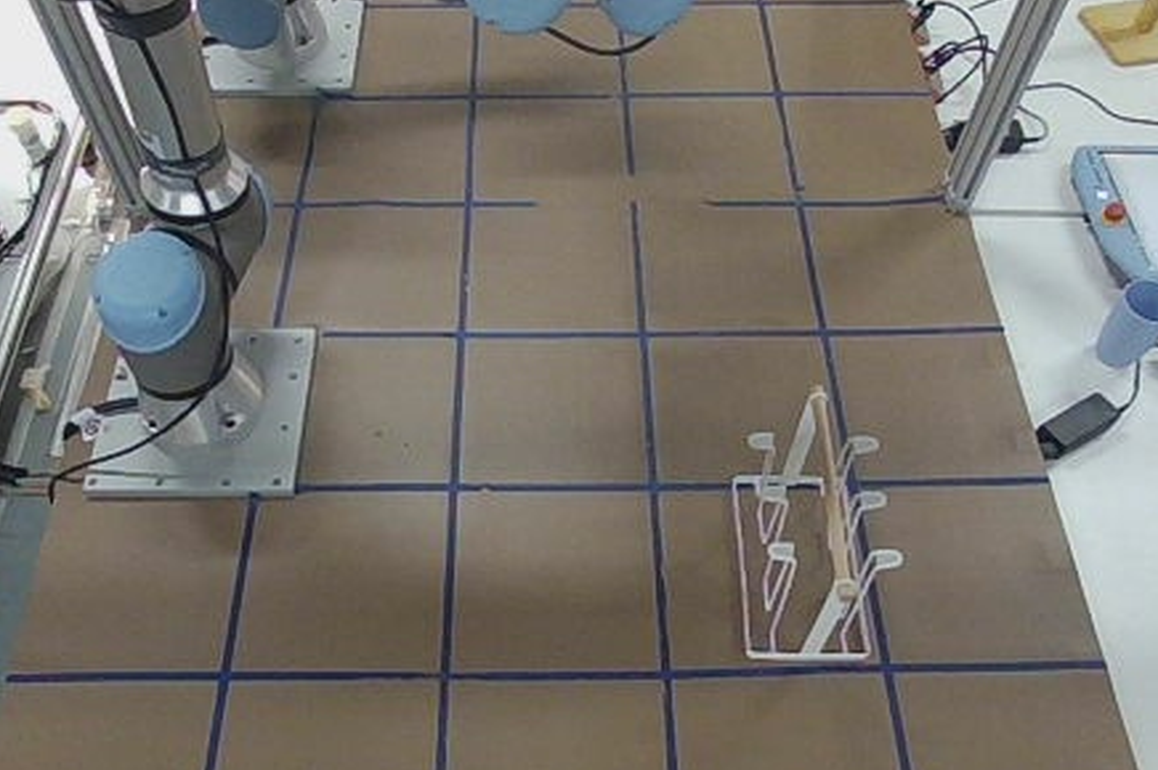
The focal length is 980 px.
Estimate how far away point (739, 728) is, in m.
1.032
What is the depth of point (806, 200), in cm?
141.9
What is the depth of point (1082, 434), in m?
1.290
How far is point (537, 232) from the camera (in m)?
1.396
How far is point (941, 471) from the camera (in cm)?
118.5
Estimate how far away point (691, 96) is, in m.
1.541
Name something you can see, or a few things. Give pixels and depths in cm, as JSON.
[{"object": "wooden stand", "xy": [1140, 30], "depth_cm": 171.9}, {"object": "white wire cup rack", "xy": [806, 585], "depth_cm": 111.5}, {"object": "aluminium frame post", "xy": [1045, 6], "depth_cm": 114.1}, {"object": "blue cup on desk", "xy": [1140, 311], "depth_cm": 129.5}, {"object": "black power adapter", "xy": [1055, 434], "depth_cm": 127.9}]
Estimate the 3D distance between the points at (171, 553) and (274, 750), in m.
0.281
